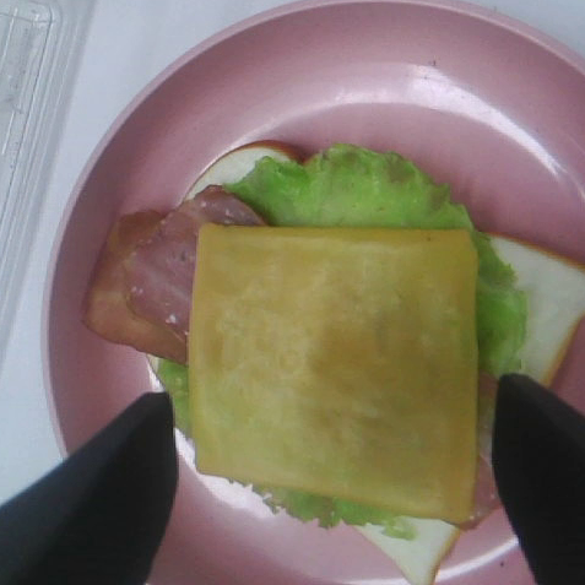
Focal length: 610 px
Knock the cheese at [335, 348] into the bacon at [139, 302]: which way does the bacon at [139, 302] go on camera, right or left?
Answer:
left
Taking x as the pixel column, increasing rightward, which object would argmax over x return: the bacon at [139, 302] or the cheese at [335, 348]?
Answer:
the cheese
